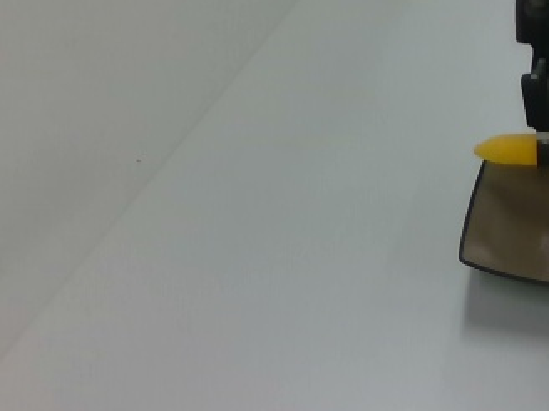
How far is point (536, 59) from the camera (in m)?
1.023
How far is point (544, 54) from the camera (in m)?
1.020
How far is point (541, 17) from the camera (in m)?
1.014
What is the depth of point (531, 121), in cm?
103.0
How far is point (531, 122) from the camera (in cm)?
103.1
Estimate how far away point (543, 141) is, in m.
1.047
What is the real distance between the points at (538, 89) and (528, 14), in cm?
8.0
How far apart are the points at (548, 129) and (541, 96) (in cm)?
4.8
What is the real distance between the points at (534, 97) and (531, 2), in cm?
9.6
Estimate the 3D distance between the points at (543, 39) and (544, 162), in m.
0.130
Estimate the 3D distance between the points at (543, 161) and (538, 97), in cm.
8.0
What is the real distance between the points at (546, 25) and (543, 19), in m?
0.007
